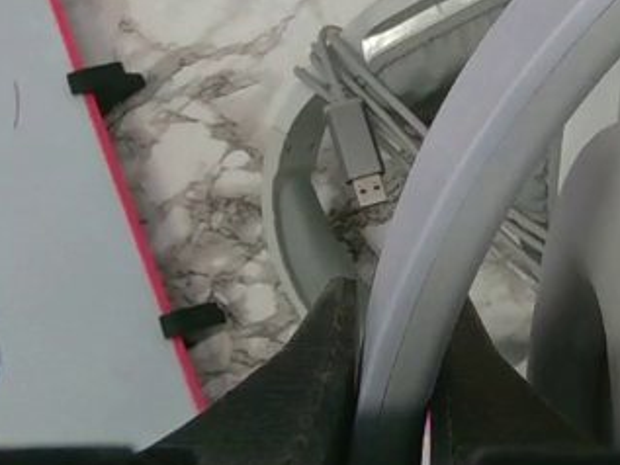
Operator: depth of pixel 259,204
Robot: 48.2 centimeters
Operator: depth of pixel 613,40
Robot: 8.0 centimeters
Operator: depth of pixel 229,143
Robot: 49.4 centimeters
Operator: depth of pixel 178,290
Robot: 50.3 centimeters
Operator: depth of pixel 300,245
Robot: 41.4 centimeters
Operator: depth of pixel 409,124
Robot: 34.8 centimeters
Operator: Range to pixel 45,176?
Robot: 48.4 centimeters
